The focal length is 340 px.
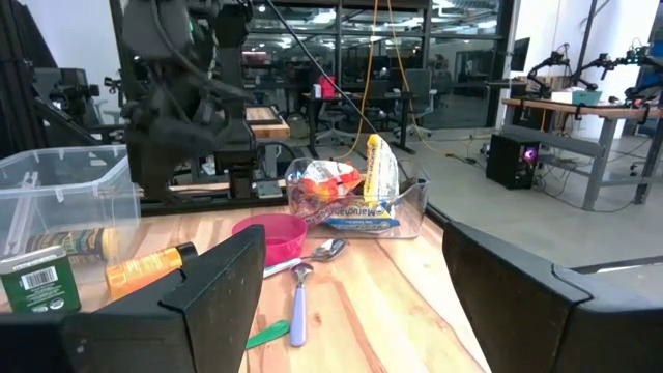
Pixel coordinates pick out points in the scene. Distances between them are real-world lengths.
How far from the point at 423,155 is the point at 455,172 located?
2.545 feet

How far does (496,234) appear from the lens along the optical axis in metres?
2.570

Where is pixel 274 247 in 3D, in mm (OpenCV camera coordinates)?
(-85, 91, 489)

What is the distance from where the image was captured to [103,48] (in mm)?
3084

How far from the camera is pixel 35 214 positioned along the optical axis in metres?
0.421

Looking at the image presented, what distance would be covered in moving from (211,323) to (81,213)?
479 millimetres

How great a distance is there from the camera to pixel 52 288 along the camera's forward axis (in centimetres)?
38.7

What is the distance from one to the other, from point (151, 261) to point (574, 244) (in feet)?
9.439

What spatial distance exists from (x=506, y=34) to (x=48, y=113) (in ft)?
18.486

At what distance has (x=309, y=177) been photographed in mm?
607

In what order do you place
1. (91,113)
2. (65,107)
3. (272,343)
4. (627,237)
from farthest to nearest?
(627,237) → (91,113) → (65,107) → (272,343)

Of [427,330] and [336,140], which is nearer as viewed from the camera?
[427,330]

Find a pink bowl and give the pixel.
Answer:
[271,237]

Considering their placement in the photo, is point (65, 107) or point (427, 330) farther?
point (65, 107)

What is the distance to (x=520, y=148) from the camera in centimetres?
344.4

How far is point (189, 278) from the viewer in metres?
0.069

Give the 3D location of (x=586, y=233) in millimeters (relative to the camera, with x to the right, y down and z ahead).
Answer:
(2016, 388, 2624)

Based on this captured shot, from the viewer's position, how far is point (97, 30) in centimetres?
305.3
